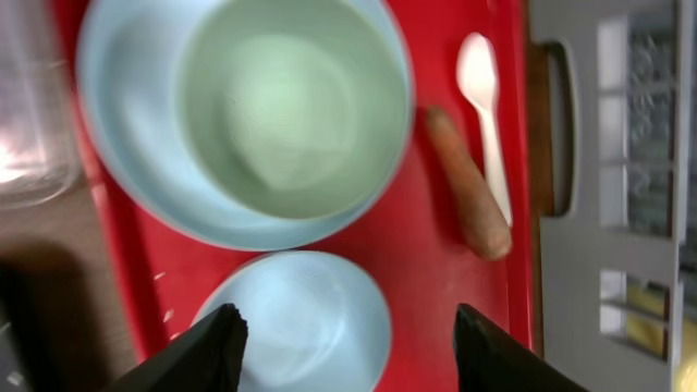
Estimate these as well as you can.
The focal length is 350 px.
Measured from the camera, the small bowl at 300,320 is two hundred forty-four millimetres away.
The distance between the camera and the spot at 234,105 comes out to two hundred sixteen millimetres.
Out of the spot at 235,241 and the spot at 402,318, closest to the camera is the spot at 235,241.
